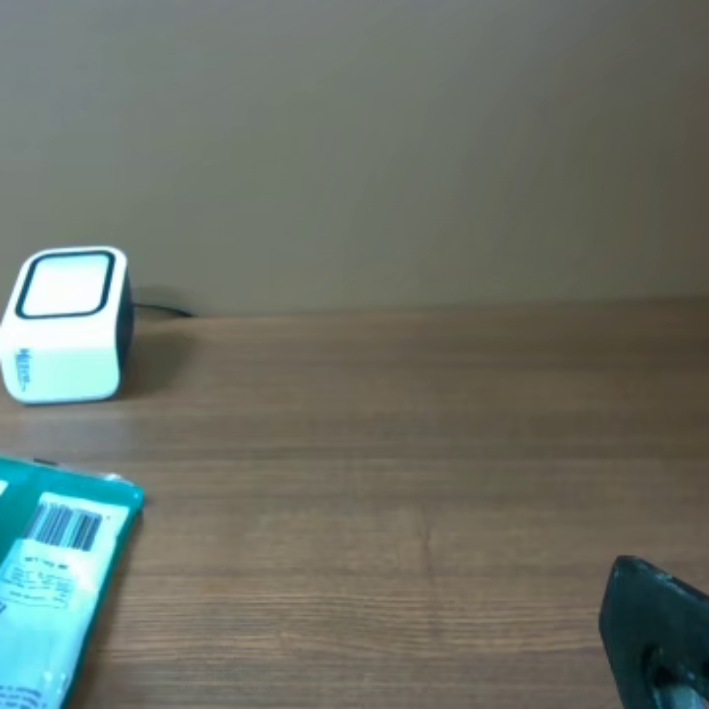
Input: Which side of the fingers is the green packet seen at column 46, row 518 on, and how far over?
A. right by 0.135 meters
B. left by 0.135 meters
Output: B
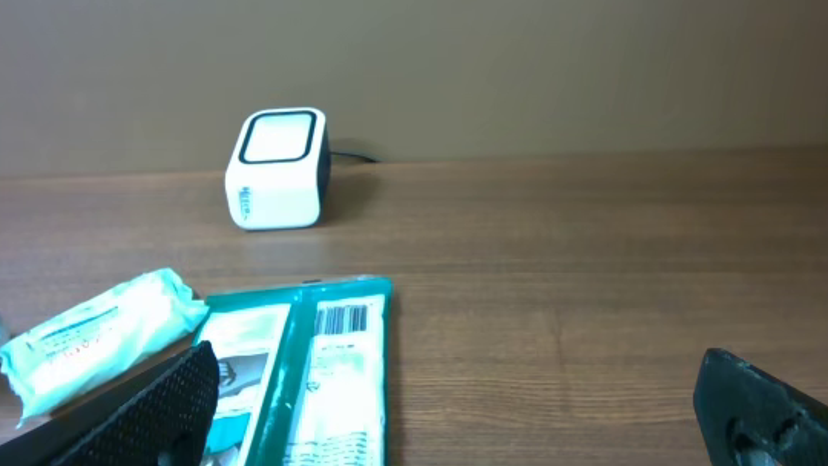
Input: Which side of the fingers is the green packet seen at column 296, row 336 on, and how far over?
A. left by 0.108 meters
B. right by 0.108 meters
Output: A
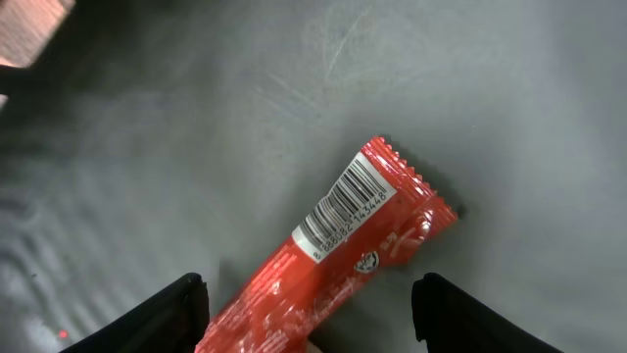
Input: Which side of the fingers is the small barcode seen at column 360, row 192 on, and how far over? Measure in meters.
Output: right by 0.014 meters
